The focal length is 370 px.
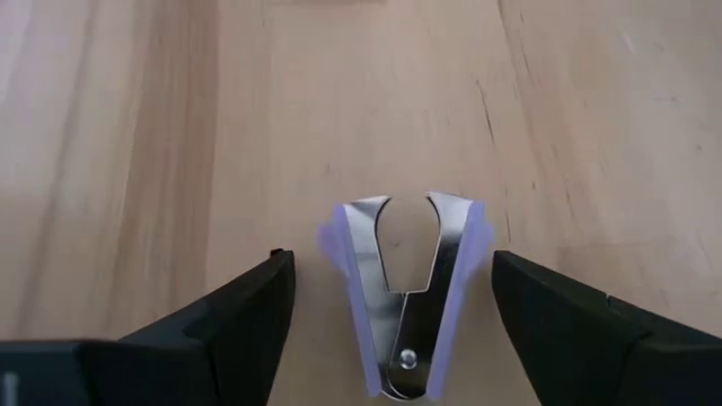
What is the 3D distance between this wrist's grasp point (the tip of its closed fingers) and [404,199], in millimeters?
25

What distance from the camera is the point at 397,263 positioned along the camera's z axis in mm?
114

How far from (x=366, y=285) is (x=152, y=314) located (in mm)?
63

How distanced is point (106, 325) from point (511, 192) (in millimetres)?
132

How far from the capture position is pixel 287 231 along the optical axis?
0.116 m

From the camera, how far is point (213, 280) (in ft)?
0.361

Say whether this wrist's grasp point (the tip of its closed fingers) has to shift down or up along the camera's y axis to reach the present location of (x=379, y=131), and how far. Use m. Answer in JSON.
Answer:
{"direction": "up", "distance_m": 0.045}

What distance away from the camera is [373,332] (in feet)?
0.324

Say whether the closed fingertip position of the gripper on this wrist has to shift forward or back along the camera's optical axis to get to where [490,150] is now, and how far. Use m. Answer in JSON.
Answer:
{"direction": "forward", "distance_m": 0.019}

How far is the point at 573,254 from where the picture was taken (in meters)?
0.118

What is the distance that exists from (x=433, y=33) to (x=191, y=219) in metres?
0.113

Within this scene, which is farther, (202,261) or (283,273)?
(202,261)

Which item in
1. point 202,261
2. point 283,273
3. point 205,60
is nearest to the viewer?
point 283,273

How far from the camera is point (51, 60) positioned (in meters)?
0.132

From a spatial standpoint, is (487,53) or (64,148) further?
(487,53)

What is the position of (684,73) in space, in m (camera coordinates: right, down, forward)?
(0.126, -0.052, 0.143)

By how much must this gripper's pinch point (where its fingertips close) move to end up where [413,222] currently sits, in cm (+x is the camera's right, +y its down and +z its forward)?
(0.6, -1.4, 0.9)

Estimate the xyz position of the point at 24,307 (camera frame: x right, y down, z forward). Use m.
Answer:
(-0.099, 0.029, 0.105)

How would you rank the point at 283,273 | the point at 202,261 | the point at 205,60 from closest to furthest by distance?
the point at 283,273 < the point at 202,261 < the point at 205,60

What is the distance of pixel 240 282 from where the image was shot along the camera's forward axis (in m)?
0.082

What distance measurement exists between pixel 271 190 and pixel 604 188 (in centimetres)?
11.4

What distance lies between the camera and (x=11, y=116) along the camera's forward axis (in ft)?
0.407

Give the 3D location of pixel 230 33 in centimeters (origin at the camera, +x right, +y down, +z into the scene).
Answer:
(-5.1, -6.6, 13.9)

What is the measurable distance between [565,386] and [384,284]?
4.8 cm

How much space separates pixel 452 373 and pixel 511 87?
0.103 metres

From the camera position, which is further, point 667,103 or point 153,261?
point 667,103

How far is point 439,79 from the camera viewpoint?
0.137m
